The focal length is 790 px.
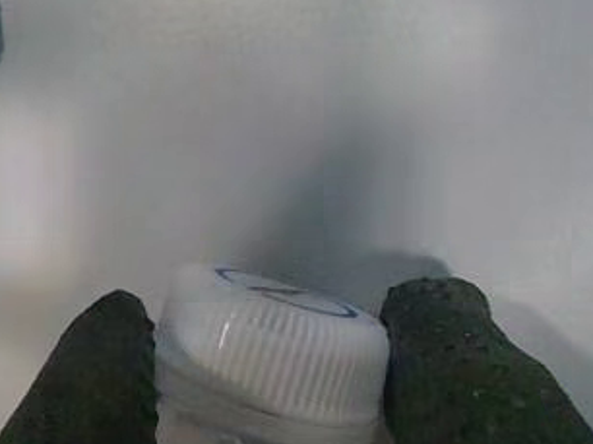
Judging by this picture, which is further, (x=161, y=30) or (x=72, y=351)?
(x=161, y=30)

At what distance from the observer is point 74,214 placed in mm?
122

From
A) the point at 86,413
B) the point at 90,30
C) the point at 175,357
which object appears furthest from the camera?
the point at 90,30

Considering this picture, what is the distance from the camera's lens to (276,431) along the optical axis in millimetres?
90

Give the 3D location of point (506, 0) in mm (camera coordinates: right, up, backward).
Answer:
(25, 26, -99)

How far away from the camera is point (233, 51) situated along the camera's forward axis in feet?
0.366

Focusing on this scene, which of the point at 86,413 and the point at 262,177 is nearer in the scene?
the point at 86,413

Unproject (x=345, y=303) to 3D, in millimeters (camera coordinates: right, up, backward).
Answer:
(6, -10, -95)

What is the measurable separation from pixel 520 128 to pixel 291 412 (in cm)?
4.4

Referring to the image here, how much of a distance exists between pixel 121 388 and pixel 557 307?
54 millimetres

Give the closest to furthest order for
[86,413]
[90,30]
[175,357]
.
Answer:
[86,413] → [175,357] → [90,30]

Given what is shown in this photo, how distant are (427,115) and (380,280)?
0.071 ft

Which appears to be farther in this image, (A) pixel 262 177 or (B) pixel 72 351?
(A) pixel 262 177

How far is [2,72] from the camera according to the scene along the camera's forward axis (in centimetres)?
12.2

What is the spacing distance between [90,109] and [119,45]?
1.1cm

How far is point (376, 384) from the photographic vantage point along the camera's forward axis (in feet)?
0.305

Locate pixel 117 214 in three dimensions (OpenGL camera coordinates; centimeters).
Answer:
(-2.8, 0.1, -12.0)

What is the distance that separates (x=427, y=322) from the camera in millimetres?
93

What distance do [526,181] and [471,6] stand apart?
0.022m

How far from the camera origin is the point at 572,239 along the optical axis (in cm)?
9.8

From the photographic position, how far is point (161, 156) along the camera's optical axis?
0.116 m

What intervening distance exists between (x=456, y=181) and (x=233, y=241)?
0.032m

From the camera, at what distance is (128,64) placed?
11.7cm
